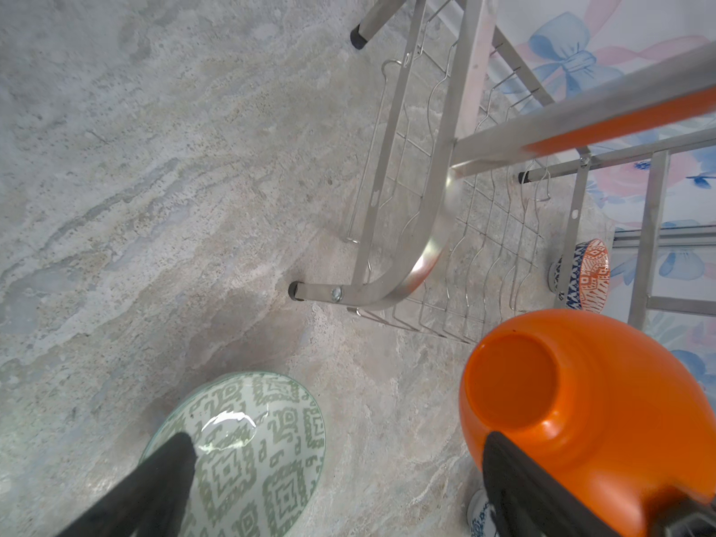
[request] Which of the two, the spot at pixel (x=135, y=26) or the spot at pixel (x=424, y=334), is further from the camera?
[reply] spot at pixel (x=424, y=334)
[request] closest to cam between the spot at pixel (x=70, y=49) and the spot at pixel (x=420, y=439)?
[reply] spot at pixel (x=70, y=49)
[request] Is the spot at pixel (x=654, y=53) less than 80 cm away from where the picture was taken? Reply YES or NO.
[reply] YES
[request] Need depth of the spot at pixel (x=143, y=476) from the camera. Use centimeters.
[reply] 6.8
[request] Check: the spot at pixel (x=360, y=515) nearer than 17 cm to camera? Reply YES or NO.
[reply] NO
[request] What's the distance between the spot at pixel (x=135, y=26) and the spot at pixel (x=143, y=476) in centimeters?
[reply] 24.7
